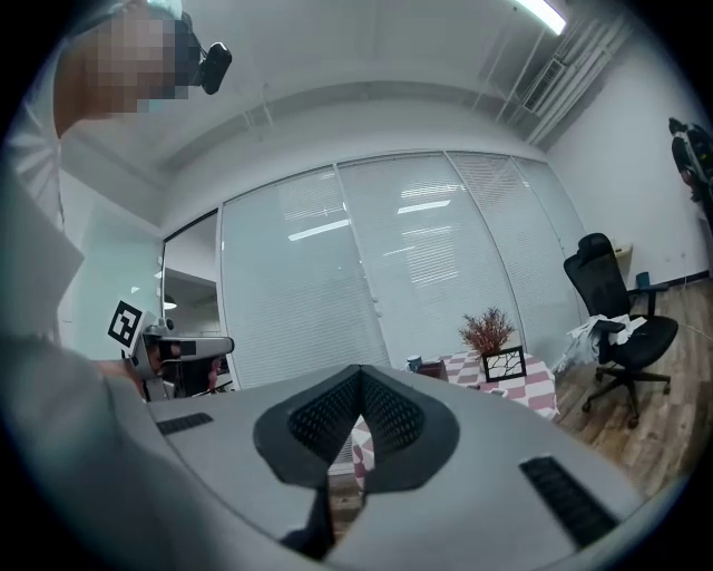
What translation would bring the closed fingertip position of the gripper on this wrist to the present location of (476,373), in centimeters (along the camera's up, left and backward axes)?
(-33.5, -51.4, -49.0)

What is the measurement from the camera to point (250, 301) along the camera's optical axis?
41.87 inches

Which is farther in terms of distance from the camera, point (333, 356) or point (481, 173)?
point (481, 173)

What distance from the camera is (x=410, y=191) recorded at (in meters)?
1.226

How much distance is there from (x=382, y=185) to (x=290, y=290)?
3.506 feet

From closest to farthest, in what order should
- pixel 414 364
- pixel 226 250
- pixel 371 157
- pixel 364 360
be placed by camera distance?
1. pixel 414 364
2. pixel 364 360
3. pixel 226 250
4. pixel 371 157

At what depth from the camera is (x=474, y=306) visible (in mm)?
1059

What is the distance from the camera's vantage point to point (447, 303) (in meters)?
1.067

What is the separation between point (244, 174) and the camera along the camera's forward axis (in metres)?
1.262

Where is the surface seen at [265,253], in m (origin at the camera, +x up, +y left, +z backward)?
(0.220, 0.683, -1.126)

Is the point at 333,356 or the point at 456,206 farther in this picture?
the point at 456,206

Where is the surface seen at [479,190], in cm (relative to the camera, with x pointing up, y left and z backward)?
(86.0, -110.0, -123.5)

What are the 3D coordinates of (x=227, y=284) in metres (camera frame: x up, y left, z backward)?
(-0.008, 0.993, -1.083)

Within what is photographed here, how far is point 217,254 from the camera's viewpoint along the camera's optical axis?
3.648ft

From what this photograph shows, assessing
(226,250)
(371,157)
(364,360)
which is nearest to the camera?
(364,360)

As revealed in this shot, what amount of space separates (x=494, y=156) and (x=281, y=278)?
8.316 ft

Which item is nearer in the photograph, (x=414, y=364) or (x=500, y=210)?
(x=414, y=364)

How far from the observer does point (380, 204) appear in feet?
3.945

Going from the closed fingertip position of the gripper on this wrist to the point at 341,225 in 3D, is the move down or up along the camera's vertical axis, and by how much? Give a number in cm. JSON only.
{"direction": "up", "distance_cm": 46.8}

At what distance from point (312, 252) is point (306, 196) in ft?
1.595

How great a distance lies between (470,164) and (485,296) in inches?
52.09

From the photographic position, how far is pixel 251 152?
1322 millimetres

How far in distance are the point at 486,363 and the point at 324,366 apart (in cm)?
87.8

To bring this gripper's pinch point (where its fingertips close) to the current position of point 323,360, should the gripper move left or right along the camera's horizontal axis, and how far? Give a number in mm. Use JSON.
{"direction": "left", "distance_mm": 221}

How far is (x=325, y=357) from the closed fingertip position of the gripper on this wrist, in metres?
1.013

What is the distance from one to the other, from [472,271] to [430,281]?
358 mm

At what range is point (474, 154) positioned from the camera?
4.371ft
